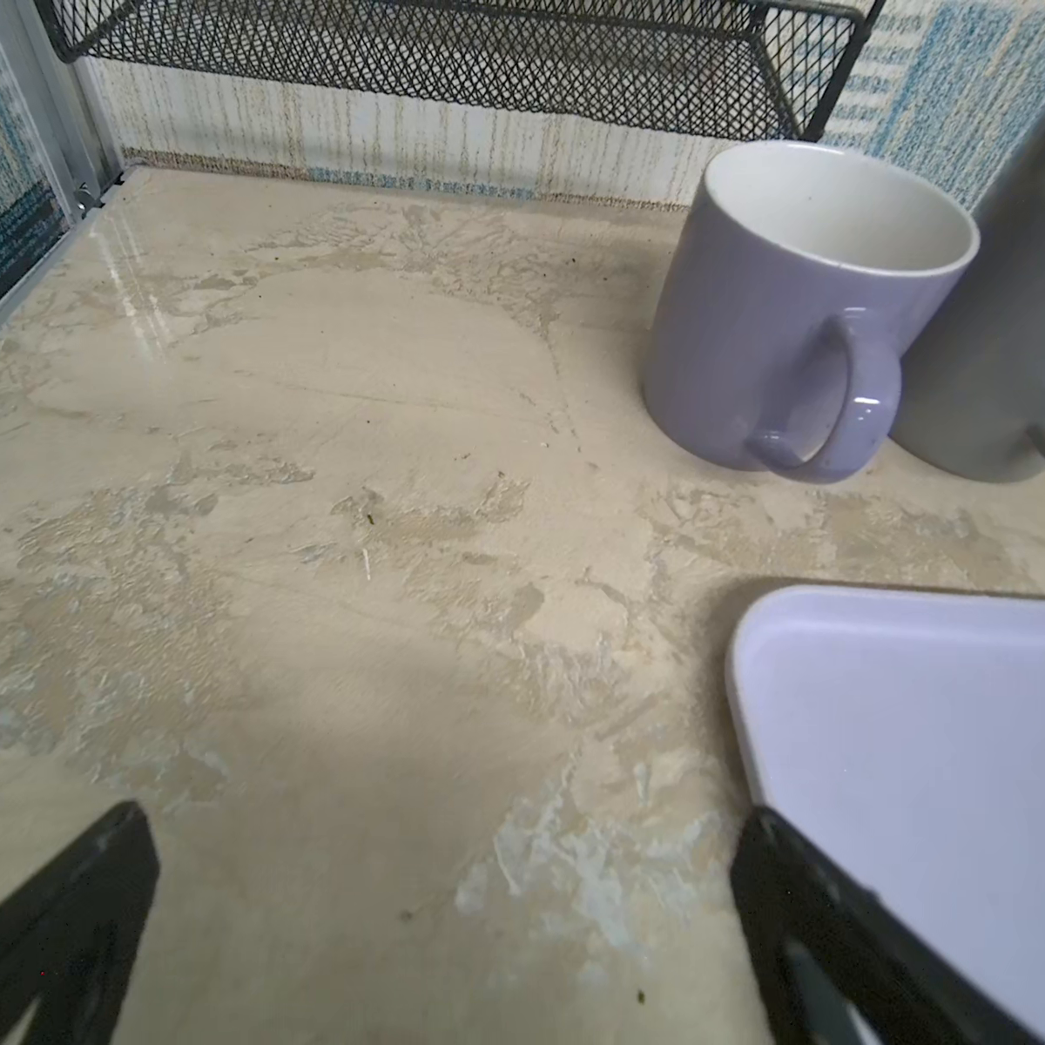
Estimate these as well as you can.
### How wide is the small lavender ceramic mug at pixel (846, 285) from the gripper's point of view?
3.1 in

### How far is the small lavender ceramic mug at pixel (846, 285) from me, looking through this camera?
It's about 6.7 in away.

